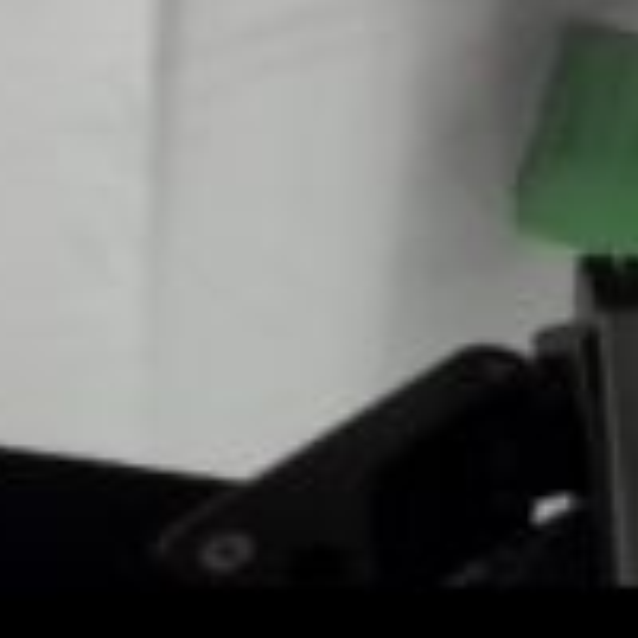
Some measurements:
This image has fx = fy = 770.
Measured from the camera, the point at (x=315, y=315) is 15.5 inches away.
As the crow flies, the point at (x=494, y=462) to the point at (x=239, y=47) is 10.9 inches.
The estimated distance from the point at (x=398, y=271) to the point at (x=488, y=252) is 1.7 inches.
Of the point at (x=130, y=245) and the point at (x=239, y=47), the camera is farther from the point at (x=130, y=245).
